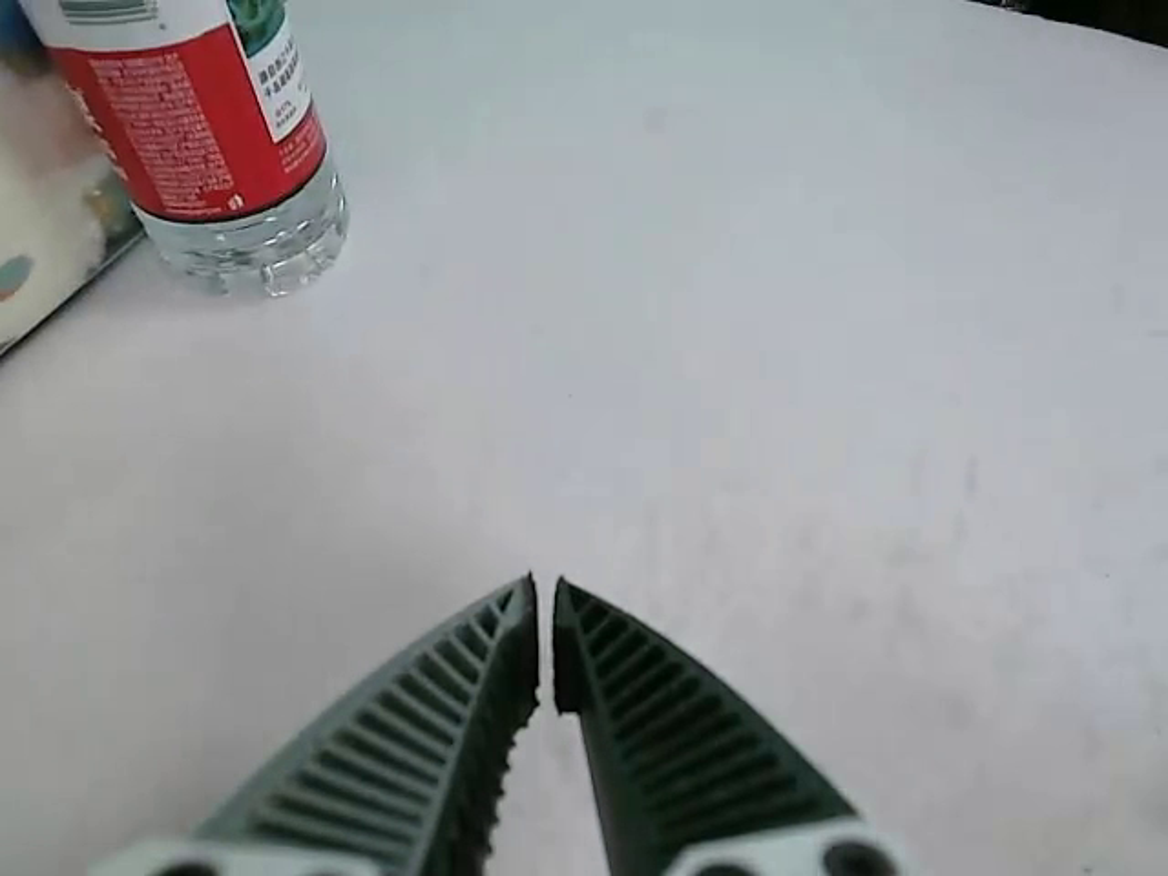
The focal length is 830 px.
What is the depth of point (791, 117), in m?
0.271
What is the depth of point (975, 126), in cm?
26.9
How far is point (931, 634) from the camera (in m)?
0.184
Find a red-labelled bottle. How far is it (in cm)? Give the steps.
Location: (218, 128)
Opposite edges: (118, 166), (299, 60)
Span in pixels = √((299 - 118)² + (166 - 60)²) = 210 px
Actual span ≈ 5.1 cm
Depth = focal length · actual span / span in pixels = 830 · 5.1 / 210 = 20.2 cm
